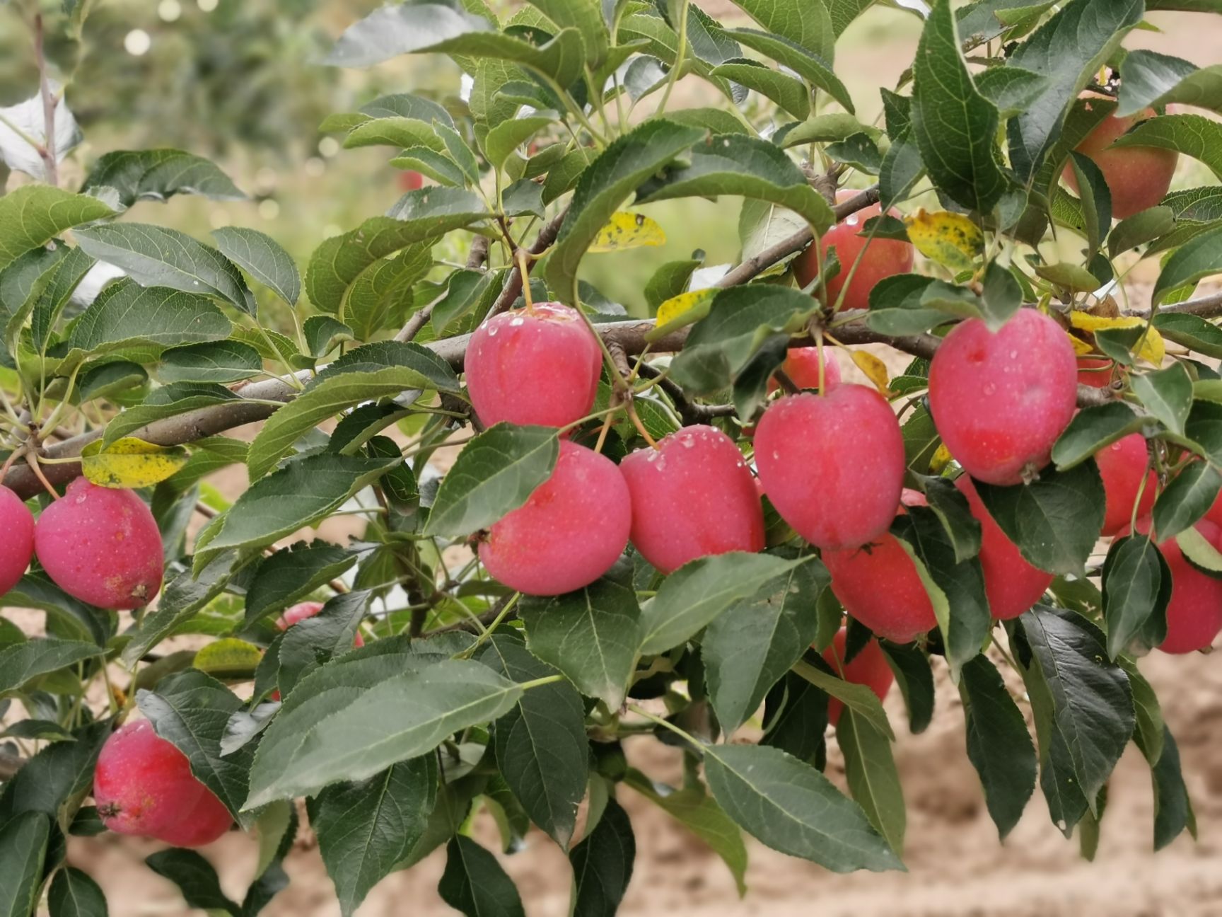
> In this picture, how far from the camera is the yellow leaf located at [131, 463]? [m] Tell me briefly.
0.686 metres, roughly.
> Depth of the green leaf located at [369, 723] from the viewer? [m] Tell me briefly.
Around 0.541 metres.
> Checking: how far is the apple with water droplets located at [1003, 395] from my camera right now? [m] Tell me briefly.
0.541 metres, roughly.
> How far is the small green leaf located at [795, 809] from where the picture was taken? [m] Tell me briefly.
Maybe 0.552 metres.
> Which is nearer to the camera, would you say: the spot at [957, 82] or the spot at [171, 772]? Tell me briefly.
I'd say the spot at [957, 82].
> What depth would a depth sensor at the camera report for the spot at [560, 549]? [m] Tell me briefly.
About 0.561 metres from the camera.
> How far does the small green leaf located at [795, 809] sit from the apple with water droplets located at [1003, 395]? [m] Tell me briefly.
Approximately 0.141 metres.
